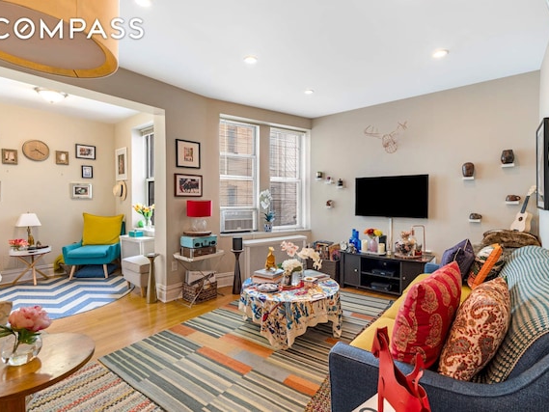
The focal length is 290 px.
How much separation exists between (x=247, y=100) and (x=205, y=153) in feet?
3.26

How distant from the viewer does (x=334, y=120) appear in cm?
487

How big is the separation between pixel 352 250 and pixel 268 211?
1.51 metres

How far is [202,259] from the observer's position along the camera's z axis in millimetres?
3640

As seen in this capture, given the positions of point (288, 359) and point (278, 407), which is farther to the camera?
point (288, 359)

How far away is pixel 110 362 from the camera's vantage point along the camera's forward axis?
233cm

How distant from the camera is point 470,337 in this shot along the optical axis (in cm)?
109

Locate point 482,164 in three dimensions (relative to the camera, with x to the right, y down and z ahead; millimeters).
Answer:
(2530, -503, 3473)

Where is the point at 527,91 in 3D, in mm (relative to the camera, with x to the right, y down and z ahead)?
(2798, -1271, 3156)

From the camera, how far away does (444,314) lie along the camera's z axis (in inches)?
48.9

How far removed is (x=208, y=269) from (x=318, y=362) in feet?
7.41

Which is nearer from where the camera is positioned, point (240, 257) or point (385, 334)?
point (385, 334)

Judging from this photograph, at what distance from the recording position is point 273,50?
2737mm

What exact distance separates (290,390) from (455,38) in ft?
10.2

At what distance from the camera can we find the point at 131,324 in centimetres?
302

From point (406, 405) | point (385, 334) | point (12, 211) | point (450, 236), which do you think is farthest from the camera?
point (12, 211)

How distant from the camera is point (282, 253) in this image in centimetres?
471

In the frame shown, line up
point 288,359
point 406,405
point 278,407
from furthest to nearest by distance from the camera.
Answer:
1. point 288,359
2. point 278,407
3. point 406,405

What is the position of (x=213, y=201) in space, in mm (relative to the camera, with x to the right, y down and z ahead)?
(-864, -69, 4161)

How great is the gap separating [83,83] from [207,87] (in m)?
1.33

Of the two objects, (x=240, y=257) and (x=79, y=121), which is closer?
(x=240, y=257)

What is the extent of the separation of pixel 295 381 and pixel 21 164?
527 centimetres

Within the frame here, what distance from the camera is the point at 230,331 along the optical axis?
2830mm
